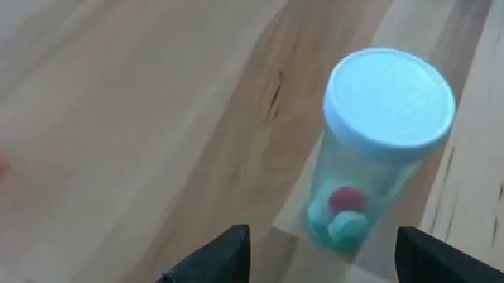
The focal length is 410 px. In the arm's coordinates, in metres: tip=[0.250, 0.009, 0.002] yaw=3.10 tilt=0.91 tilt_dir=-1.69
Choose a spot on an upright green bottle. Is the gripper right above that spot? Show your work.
Upright green bottle: pixel (373, 152)
Spot straight below the gripper: (320, 272)
Gap right in the picture: about 0.002 m
Gap up in the picture: about 0.005 m
Picture right, in the arm's axes = (cos(yaw), sin(yaw)) = (cos(3.10), sin(3.10)) = (-0.999, 0.042)
Picture up, in the arm's axes = (-sin(yaw), cos(yaw)) = (-0.042, -0.999)
Move = gap right * picture right + gap up * picture up = 0.002 * (-0.999, 0.042) + 0.005 * (-0.042, -0.999) = (-0.002, -0.005) m
New position = tip + move = (0.250, 0.009) + (-0.002, -0.005) = (0.248, 0.004) m
Length of the move = sqrt((-0.002)^2 + (-0.005)^2) = 0.005 m
Lined up (within 0.02 m)? 0.005 < 0.02, so yes
